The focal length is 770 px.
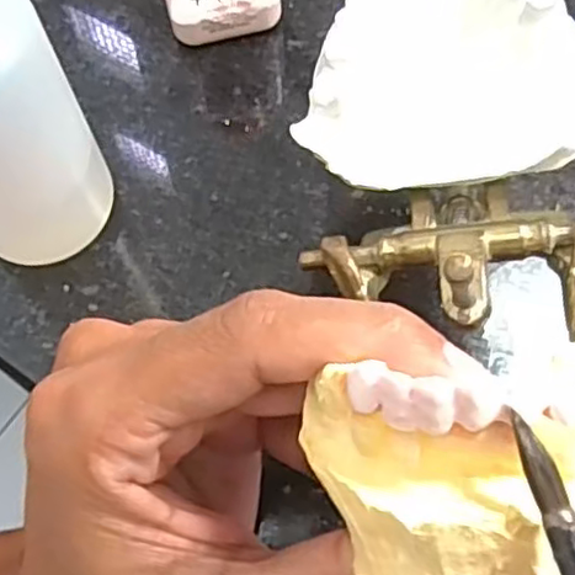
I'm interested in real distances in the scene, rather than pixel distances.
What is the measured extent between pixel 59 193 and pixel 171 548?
109 mm

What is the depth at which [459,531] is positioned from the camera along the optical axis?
0.115 metres

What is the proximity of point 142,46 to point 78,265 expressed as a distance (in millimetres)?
92

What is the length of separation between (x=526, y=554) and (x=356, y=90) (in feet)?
0.389

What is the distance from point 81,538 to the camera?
0.511 ft

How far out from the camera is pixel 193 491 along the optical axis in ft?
0.642

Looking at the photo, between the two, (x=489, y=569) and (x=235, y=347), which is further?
(x=235, y=347)

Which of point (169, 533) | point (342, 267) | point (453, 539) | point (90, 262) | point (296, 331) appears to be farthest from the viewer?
point (90, 262)

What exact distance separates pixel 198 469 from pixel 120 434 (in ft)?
0.177

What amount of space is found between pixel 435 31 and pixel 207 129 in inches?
3.99

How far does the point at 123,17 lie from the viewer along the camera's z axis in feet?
0.956

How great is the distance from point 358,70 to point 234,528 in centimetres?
11.3

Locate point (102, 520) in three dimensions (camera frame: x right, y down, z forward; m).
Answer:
(-0.036, 0.045, 0.154)

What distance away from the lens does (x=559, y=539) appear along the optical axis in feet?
0.357

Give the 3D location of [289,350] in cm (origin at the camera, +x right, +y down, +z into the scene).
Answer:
(0.0, 1.1, 13.6)

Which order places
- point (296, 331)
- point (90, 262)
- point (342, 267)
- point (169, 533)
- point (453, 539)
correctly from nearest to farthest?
point (453, 539), point (296, 331), point (169, 533), point (342, 267), point (90, 262)

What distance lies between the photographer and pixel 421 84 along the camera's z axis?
192 millimetres

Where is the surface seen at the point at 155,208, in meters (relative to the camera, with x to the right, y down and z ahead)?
(-0.044, -0.027, 0.257)

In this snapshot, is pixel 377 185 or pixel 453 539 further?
pixel 377 185

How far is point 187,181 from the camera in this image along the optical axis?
260 millimetres

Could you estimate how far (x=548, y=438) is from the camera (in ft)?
0.387

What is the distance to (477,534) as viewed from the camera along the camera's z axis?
0.376 ft

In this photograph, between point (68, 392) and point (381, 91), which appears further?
point (381, 91)
